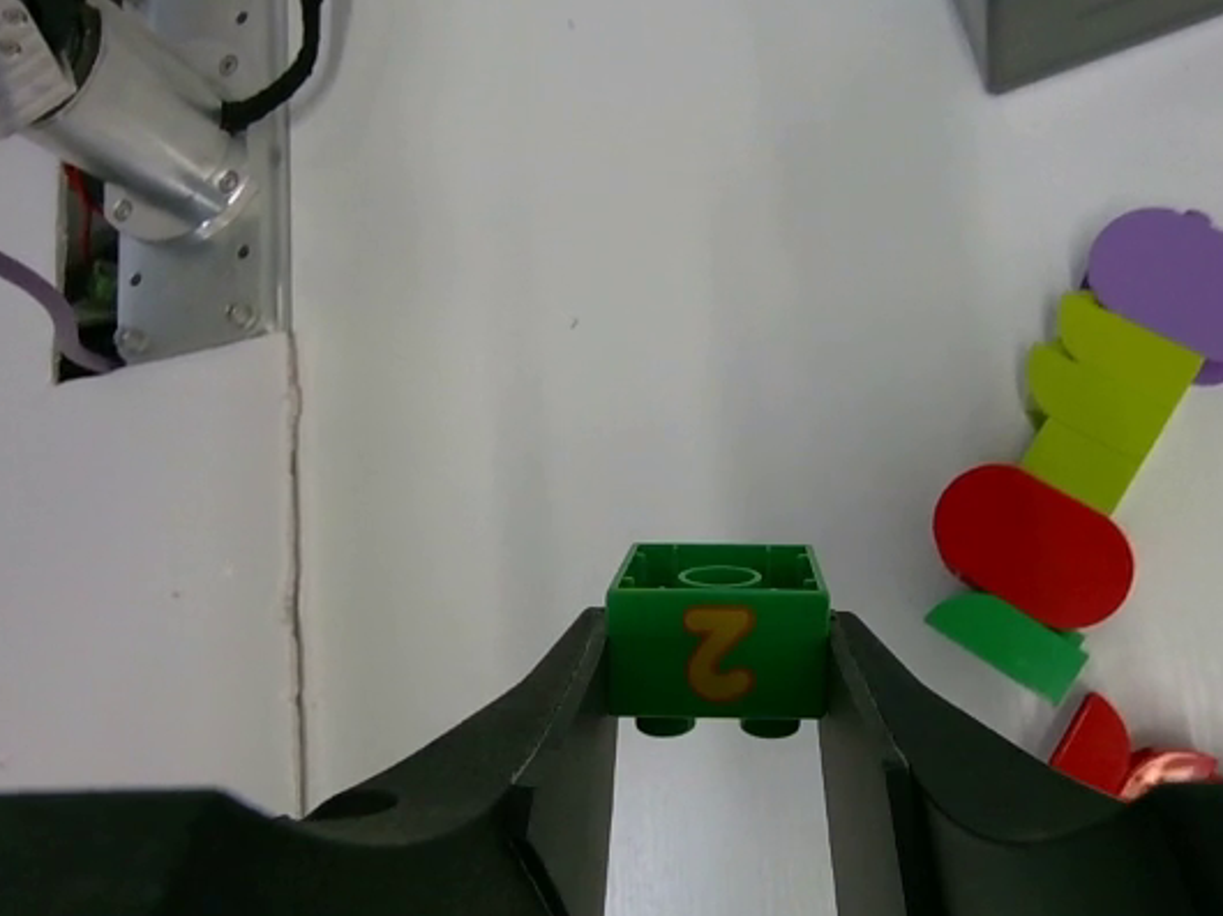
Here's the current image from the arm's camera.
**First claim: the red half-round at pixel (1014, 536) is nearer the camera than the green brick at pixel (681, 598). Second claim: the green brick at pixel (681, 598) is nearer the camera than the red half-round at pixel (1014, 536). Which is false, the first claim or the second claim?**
the first claim

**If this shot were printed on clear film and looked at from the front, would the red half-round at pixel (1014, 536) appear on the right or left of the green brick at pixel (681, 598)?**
right

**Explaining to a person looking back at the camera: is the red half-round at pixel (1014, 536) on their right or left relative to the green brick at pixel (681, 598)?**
left

